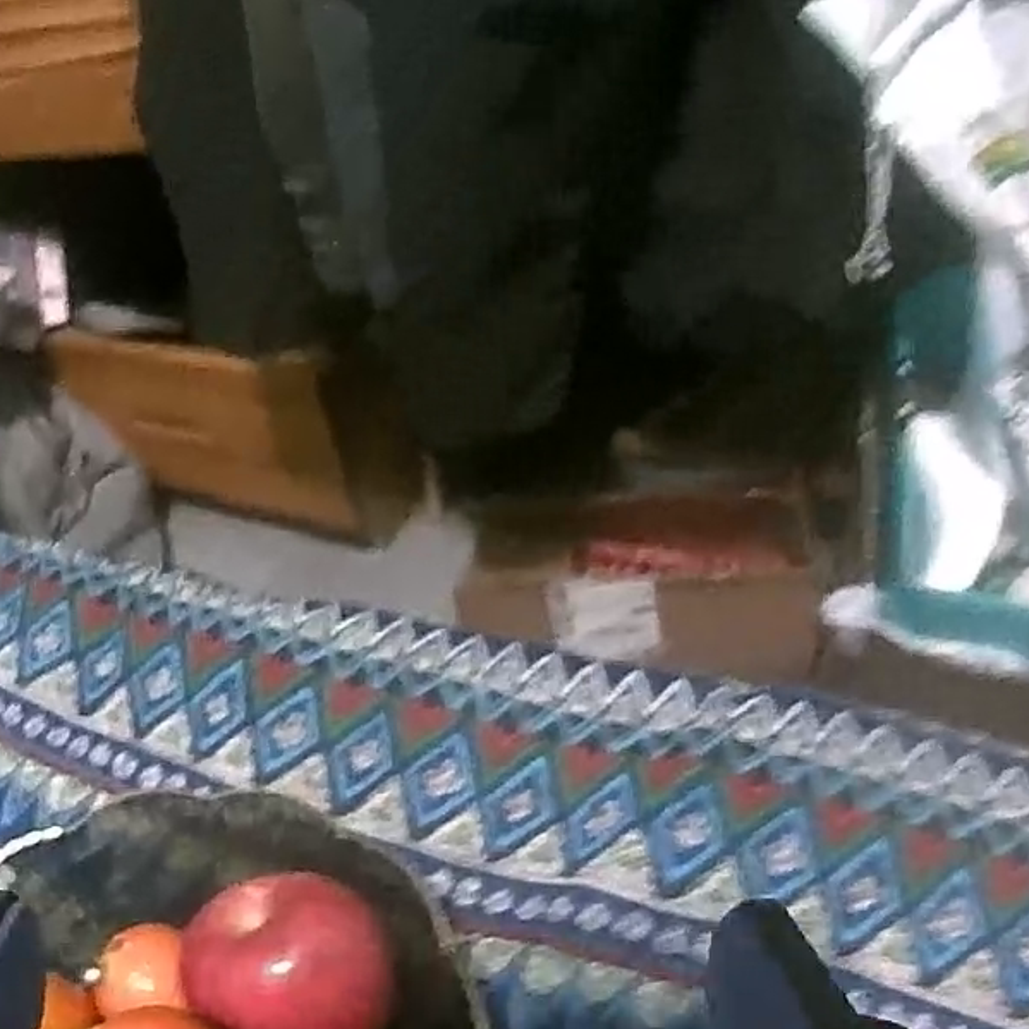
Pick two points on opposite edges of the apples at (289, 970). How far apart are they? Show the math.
True size: about 7.1 cm
Edge pixels: (182, 970), (395, 970)
Size in the image = 395 - 182 = 213 px
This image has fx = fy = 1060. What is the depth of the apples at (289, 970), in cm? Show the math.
Depth = focal length * true size / size in the image = 1060 * 7.1 / 213 = 35.3 cm
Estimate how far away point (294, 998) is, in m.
0.325
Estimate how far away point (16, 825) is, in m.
0.474
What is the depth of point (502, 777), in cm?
42.2
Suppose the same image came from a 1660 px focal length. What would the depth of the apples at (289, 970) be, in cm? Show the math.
Depth = focal length * true size / size in the image = 1660 * 7.1 / 213 = 55.3 cm
